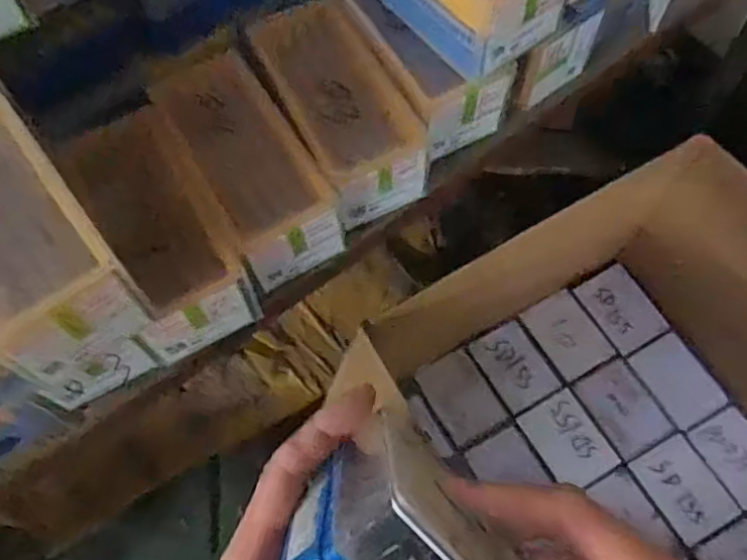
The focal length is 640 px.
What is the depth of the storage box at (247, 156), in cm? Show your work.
Edges: (193, 63), (313, 268)
Physical span ≈ 13.3 cm
Apparent span = √((313 − 193)² + (268 − 63)²) = 238 px
Distance from the camera = focal length × physical span ÷ apparent span = 640 × 13.3 ÷ 238 = 35.8 cm
